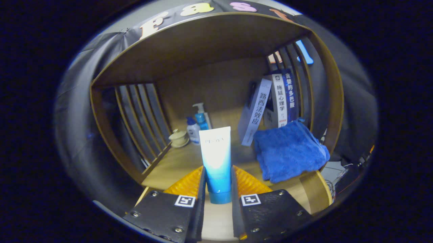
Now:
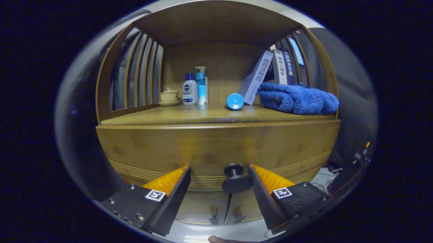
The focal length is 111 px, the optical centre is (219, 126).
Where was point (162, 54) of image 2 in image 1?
[155, 90]
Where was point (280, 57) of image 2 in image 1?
[280, 86]
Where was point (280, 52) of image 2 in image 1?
[281, 78]
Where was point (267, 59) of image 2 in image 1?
[264, 93]
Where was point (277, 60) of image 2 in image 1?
[276, 91]
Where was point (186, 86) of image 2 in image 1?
[190, 131]
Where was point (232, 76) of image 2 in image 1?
[232, 104]
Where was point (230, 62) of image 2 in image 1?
[227, 88]
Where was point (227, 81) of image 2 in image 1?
[227, 110]
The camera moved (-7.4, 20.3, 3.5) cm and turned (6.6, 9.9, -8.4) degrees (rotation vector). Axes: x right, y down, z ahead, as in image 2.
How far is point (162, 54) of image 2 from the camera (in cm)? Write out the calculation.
Same point in image 1: (155, 90)
Lens distortion: too large to triangulate
Depth ~ 35.8 cm
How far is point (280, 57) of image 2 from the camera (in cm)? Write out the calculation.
Same point in image 1: (280, 86)
Lens distortion: too large to triangulate
Depth ~ 27.2 cm
